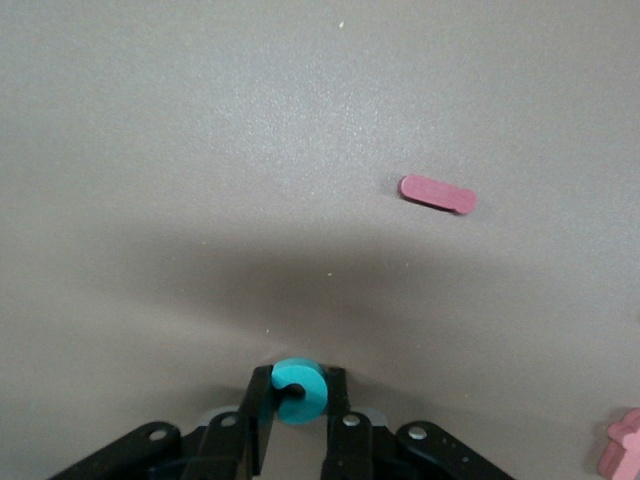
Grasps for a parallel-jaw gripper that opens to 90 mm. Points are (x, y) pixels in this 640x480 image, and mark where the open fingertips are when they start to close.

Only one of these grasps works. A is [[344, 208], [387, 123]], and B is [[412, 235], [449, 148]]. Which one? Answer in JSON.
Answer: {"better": "B", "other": "misses"}

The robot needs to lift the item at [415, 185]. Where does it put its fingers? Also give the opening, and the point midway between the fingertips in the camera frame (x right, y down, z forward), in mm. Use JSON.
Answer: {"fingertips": [[411, 260], [458, 122]], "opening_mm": 54, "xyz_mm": [42, -20, 146]}

